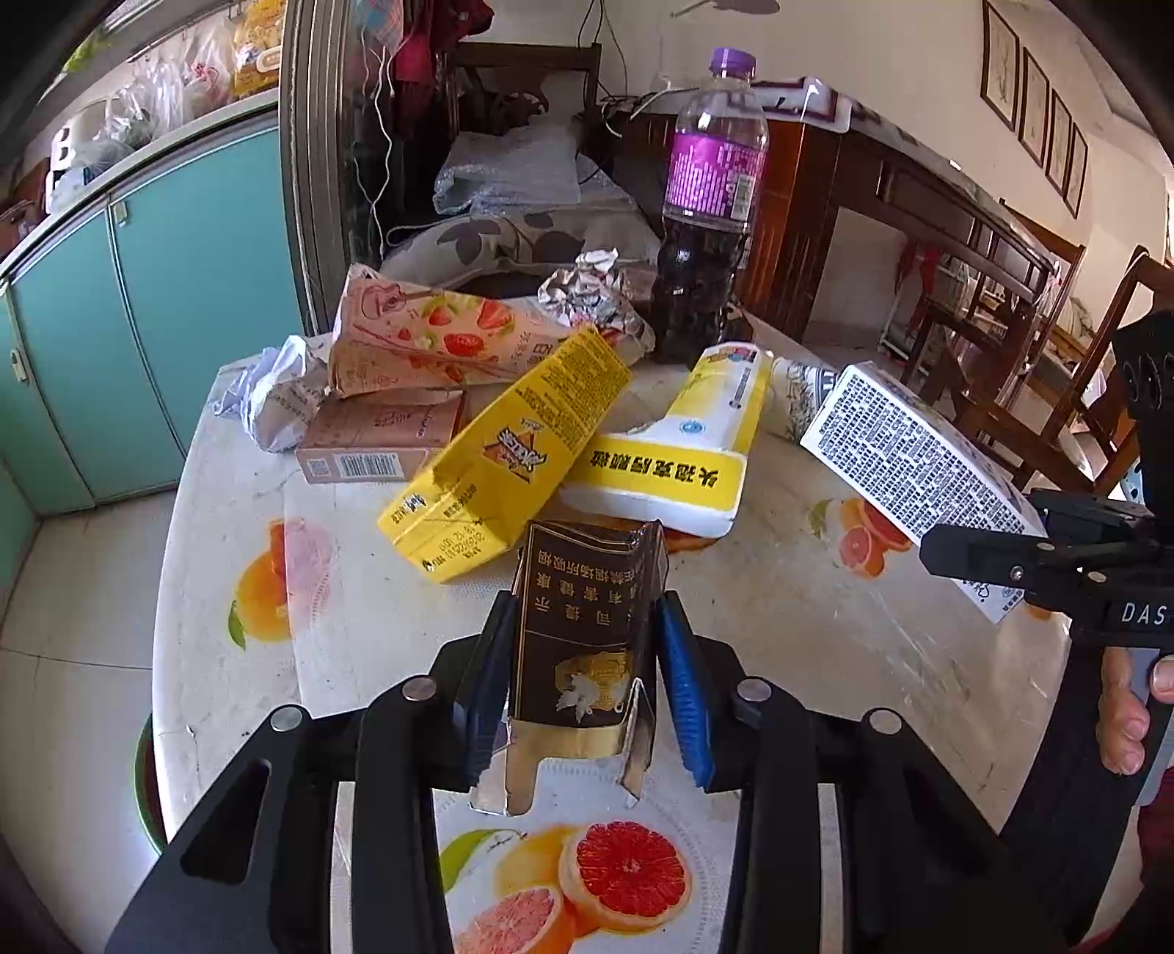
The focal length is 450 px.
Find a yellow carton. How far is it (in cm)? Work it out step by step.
Position in the image: (507, 456)
Edges: (473, 419), (554, 492)
Span in pixels = sqrt((554 - 473)^2 + (492 - 419)^2) = 109 px
Actual span: about 3.8 cm
Distance from the camera = focal length * actual span / span in pixels = 450 * 3.8 / 109 = 15.7 cm
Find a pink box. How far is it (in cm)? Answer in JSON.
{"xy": [382, 441], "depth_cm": 20.3}
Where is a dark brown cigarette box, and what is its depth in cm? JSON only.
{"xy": [588, 624], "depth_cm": 11.5}
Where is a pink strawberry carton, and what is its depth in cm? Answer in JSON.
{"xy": [434, 346], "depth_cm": 22.1}
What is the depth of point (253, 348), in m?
0.620
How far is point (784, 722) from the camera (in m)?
0.067
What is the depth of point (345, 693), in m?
0.135
